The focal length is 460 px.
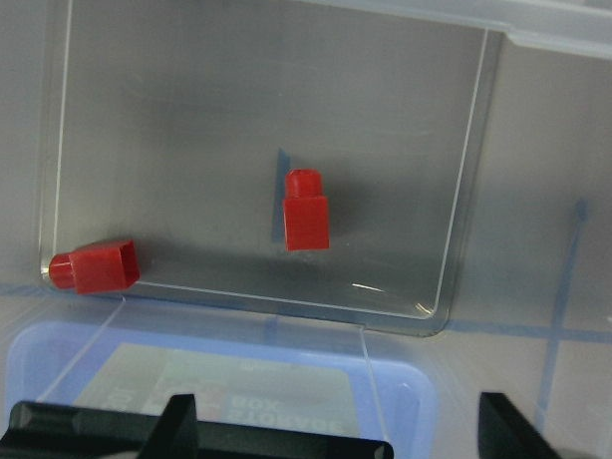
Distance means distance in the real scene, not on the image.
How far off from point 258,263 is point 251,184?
0.207 feet

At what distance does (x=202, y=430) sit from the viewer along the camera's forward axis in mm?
209

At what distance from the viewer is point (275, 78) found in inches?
13.54

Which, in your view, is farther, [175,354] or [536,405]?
[536,405]

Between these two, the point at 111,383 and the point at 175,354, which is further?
the point at 175,354

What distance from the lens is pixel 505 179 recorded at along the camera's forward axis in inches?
14.20

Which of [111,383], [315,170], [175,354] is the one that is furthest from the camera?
[315,170]

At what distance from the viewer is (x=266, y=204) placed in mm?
358

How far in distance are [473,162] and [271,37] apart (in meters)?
0.18

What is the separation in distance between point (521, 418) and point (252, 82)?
11.34 inches

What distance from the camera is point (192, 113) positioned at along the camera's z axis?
1.135 ft

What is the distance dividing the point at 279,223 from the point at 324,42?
139 mm

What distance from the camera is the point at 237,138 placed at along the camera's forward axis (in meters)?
0.35

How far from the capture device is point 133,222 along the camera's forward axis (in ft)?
1.17

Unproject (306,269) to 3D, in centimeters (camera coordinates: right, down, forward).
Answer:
(0.0, 3.2, 36.7)

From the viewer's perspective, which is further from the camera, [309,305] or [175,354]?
[309,305]

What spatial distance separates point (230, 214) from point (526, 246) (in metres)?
0.24

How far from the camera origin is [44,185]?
352 mm

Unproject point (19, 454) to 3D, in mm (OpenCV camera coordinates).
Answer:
(-125, 98, 200)

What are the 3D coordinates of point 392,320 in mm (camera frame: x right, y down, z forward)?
(70, 74, 376)

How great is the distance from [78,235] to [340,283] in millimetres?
209

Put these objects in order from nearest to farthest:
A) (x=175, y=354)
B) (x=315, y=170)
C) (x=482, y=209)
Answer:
1. (x=175, y=354)
2. (x=315, y=170)
3. (x=482, y=209)

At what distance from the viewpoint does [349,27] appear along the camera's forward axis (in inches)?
13.38
